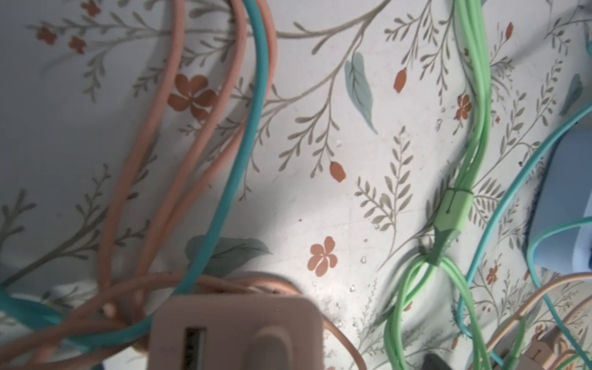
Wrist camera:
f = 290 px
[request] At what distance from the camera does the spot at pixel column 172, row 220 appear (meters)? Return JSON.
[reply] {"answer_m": 0.102}
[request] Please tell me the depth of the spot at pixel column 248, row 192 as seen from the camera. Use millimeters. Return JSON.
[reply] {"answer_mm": 113}
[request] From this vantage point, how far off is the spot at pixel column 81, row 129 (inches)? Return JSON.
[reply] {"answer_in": 3.5}
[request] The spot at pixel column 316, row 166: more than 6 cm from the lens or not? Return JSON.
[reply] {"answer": true}
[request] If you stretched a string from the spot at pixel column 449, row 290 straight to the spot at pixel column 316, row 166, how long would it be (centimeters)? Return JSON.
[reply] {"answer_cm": 12.5}
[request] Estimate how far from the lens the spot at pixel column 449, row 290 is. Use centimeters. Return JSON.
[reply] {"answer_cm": 18.1}
